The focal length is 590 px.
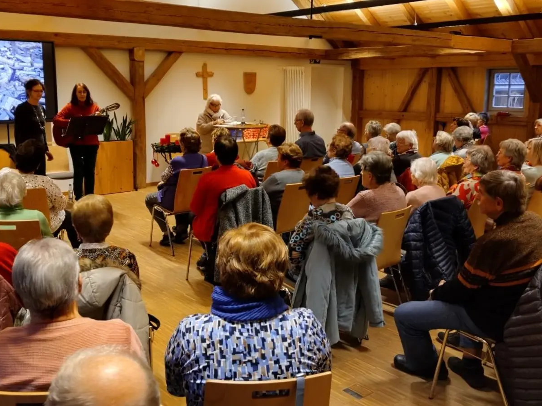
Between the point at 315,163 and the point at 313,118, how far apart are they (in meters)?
0.55

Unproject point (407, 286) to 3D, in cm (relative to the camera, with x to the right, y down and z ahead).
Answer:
(97, 60, 426)

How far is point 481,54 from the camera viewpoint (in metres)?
10.2

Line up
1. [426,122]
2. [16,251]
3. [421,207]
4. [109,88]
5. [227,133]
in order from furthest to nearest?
1. [426,122]
2. [109,88]
3. [227,133]
4. [421,207]
5. [16,251]

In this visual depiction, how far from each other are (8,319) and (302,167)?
459 centimetres

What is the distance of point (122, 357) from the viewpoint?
42.7 inches

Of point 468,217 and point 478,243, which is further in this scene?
point 468,217

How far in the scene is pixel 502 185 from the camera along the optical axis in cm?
275

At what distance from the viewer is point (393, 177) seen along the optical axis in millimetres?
5045

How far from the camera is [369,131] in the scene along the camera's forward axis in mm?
6896

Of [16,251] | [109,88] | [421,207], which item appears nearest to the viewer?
[16,251]

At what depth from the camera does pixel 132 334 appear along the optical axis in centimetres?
183

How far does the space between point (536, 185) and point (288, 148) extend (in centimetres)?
202

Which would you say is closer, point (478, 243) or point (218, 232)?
point (478, 243)

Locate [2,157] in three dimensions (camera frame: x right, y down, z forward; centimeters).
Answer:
(-345, -58, 742)

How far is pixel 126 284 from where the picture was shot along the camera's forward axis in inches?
89.5

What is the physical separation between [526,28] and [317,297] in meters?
8.03

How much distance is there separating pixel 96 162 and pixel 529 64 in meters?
6.82

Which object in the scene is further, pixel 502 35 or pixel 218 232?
pixel 502 35

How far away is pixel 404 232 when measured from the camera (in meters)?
3.95

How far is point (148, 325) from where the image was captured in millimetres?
2471

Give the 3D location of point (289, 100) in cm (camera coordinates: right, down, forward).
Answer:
(36, -199, 1150)

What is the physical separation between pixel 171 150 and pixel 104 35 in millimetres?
2062
